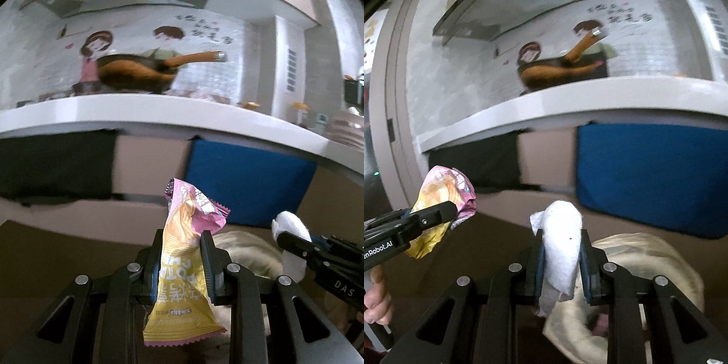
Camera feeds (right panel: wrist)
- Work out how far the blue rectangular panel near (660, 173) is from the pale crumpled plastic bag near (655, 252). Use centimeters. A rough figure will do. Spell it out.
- fifteen centimetres
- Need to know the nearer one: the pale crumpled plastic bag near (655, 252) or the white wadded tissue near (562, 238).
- the white wadded tissue
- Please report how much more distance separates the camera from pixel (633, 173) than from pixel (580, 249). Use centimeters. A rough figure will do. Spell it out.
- eighteen centimetres
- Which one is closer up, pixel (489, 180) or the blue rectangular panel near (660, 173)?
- the blue rectangular panel near (660, 173)
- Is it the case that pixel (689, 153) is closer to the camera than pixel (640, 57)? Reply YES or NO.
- YES
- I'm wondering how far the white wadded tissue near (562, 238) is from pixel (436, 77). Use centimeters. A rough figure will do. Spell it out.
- one hundred twenty-two centimetres
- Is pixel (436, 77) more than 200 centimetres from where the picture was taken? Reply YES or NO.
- NO
